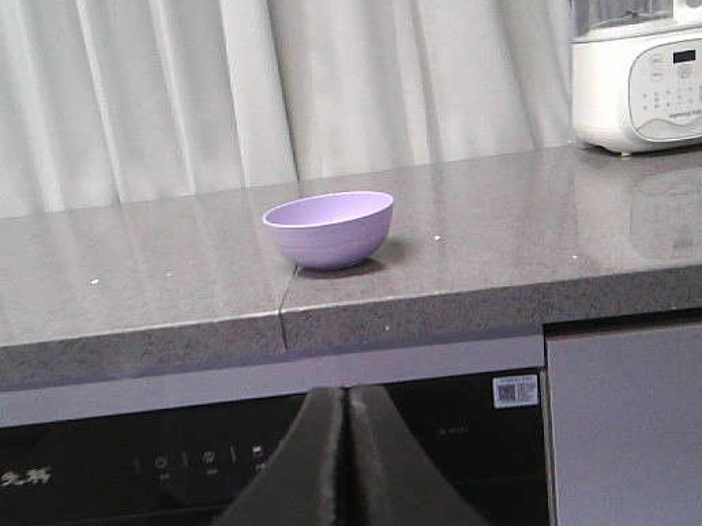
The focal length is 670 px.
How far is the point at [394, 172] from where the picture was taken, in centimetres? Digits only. 114.6
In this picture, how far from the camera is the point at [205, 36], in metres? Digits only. 1.140
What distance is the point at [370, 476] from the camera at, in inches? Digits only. 3.4
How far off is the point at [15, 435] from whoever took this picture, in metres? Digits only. 0.644
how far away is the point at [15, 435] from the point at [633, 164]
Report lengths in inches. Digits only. 32.4
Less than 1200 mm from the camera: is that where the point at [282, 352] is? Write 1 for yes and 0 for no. 1
